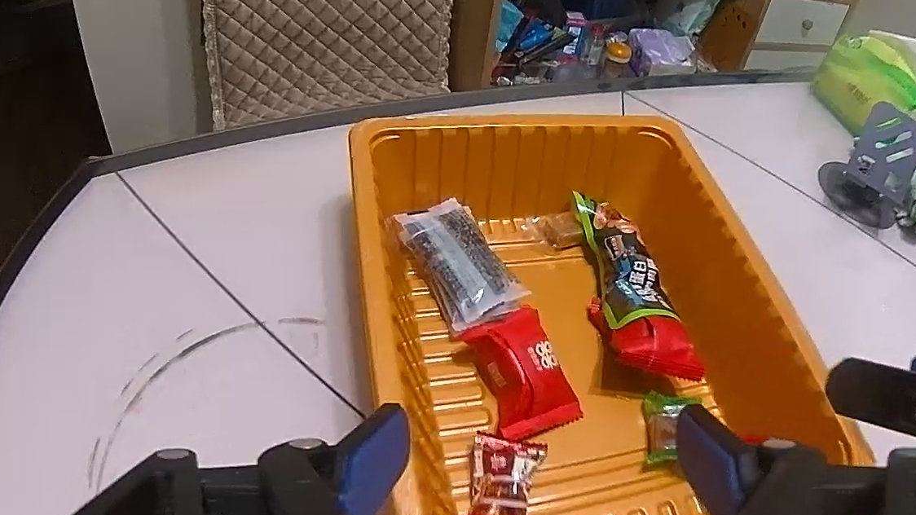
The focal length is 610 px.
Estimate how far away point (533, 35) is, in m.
1.01
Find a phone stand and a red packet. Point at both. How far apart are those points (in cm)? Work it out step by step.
Phone stand: pixel (874, 162), depth ≈ 46.2 cm
Red packet: pixel (529, 371), depth ≈ 29.5 cm
Difference in the image plane ≈ 32.2 cm
Depth difference = 46.2 - 29.5 = 16.7 cm
Total distance = sqrt(difference in the image plane^2 + depth difference^2) = sqrt(32.2^2 + 16.7^2) = 36.3 cm
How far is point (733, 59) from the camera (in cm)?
121.2
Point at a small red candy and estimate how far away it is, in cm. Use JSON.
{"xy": [499, 488], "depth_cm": 26.2}
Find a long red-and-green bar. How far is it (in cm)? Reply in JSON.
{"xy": [635, 290], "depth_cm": 34.4}
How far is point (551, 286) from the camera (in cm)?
37.0
